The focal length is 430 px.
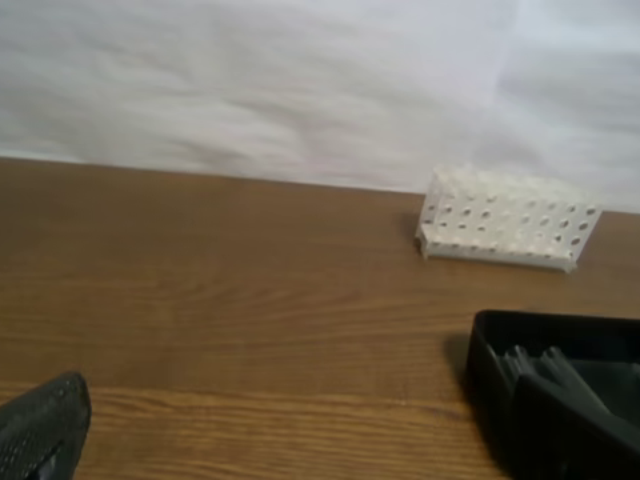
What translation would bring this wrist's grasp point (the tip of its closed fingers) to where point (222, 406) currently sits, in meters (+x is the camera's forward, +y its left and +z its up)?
(0.192, 0.062, -0.077)

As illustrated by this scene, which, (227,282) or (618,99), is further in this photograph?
(618,99)

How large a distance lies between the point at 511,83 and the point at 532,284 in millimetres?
278

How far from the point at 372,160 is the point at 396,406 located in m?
0.395

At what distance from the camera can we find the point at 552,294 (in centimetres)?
47.2

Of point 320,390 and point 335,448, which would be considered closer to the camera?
point 335,448

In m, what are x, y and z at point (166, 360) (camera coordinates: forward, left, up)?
(0.315, 0.115, -0.090)

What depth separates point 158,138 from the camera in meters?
0.587

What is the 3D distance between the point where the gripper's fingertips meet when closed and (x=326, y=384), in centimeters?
23.3

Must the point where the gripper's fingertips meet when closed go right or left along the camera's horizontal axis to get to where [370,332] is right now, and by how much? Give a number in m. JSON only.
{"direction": "right", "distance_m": 0.048}

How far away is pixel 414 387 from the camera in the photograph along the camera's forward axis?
329 millimetres

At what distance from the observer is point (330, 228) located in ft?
1.729

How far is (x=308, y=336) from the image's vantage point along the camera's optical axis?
1.181 feet

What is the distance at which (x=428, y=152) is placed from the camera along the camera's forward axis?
627 mm

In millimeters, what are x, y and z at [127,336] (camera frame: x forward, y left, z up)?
(329, 151, -76)

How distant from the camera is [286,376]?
31.9cm

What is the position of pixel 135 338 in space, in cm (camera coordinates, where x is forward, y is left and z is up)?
(32.9, 14.4, -7.7)

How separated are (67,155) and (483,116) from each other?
1.915ft

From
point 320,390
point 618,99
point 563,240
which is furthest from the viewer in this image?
point 618,99

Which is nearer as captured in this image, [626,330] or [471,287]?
[626,330]

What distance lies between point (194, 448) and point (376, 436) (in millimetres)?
118

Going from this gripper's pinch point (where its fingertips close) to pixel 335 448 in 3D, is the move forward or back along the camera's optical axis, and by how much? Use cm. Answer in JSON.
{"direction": "forward", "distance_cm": 17.7}

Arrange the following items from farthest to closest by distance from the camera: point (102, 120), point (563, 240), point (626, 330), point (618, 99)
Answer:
point (618, 99) → point (102, 120) → point (563, 240) → point (626, 330)

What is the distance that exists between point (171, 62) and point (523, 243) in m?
0.478

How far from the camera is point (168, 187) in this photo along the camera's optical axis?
0.563 m

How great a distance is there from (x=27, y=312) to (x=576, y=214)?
1.771ft

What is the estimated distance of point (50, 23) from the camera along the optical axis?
1.648 feet
